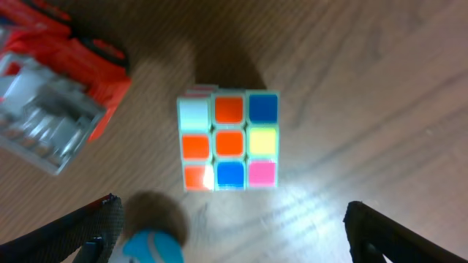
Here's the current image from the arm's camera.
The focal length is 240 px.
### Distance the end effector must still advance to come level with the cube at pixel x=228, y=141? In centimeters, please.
4.5 centimeters.

